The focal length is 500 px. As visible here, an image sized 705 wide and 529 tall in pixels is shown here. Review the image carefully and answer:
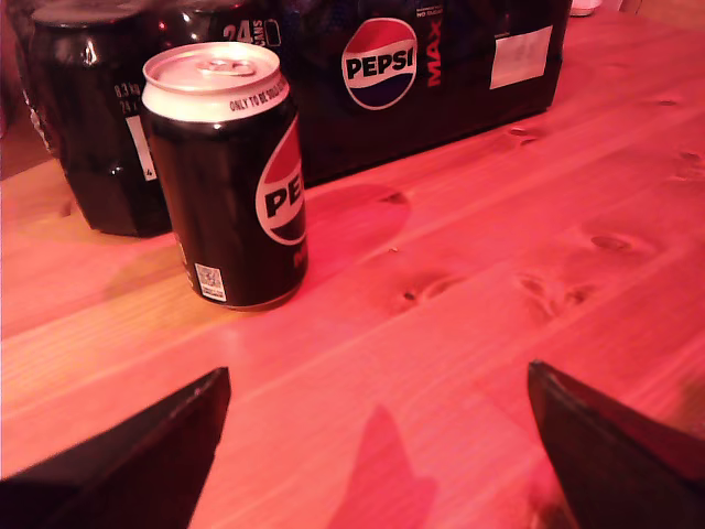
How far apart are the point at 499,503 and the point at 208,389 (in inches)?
4.89

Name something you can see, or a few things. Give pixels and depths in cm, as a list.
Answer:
- standing can [225, 182]: 20.3 cm

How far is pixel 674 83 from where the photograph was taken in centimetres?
50.1

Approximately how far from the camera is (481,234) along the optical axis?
309 millimetres

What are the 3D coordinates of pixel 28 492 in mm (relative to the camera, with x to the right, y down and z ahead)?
(-44, 30, 66)

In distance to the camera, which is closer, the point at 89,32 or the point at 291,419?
the point at 291,419

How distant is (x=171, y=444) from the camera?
4.01 inches

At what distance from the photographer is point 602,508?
9.9 centimetres

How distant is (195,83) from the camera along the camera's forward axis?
0.19 meters

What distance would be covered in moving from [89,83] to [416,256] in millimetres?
191

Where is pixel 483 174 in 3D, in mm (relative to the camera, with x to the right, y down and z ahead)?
(90, -70, 363)

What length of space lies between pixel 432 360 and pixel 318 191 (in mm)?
161

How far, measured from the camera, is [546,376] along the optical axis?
0.12 m

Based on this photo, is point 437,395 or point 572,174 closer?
point 437,395

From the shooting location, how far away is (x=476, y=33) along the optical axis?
1.164 ft

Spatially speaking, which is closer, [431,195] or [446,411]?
[446,411]

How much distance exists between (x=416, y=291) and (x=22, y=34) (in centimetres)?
24.4

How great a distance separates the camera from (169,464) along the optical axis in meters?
0.10
